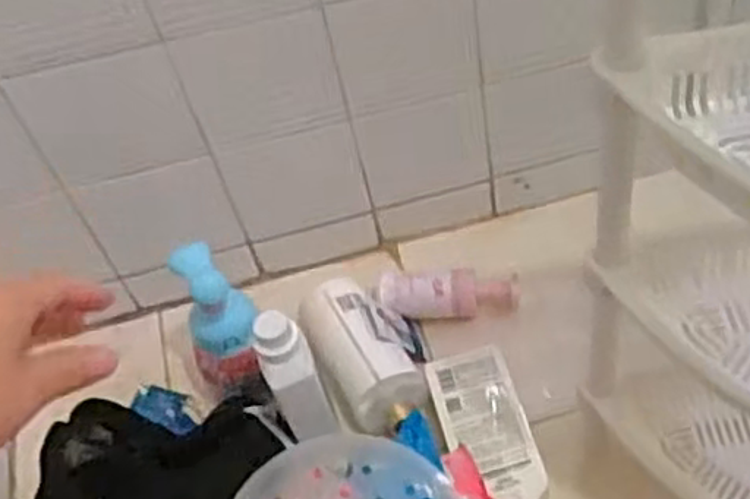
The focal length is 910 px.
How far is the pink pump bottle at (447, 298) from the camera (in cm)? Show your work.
Endpoints: (376, 297), (518, 293)
True size ≈ 16.8 cm
Size in pixels = √((518 − 376)² + (297 − 293)²) = 142 px
Depth = focal length × true size / size in pixels = 910 × 16.8 / 142 = 107.7 cm
